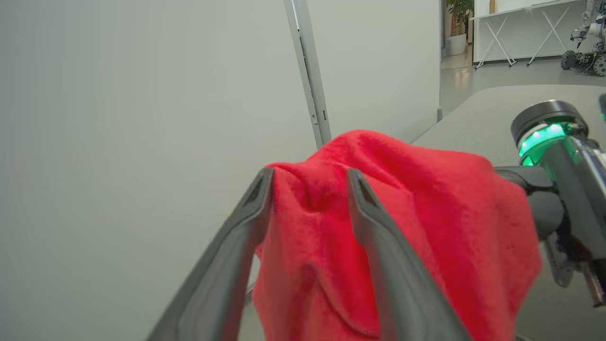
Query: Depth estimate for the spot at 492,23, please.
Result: 3.10 metres
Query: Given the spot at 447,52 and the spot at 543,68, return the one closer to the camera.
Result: the spot at 543,68
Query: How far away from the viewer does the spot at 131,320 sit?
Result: 0.52 metres
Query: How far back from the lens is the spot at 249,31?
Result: 0.59 metres
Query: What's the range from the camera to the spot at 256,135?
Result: 0.66 metres
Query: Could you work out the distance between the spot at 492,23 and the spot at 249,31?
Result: 4.09 metres
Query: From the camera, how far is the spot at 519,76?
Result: 2.69 metres
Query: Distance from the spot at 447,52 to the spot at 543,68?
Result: 1.78 metres
